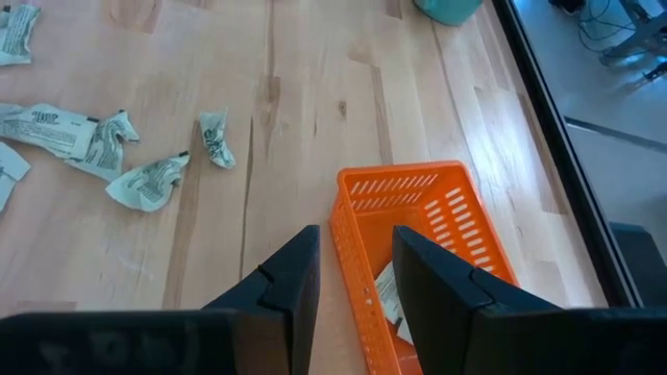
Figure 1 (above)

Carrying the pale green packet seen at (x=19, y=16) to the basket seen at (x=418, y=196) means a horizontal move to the right in the frame.
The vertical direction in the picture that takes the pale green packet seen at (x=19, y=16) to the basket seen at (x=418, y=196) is down.
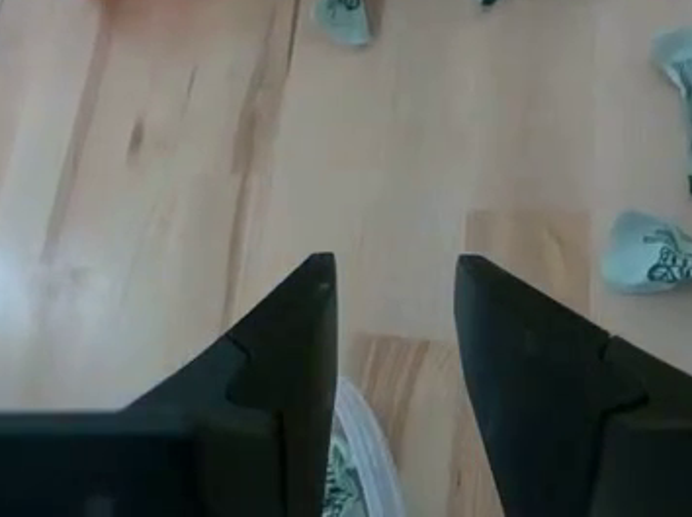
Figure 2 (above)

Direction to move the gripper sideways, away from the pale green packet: left.
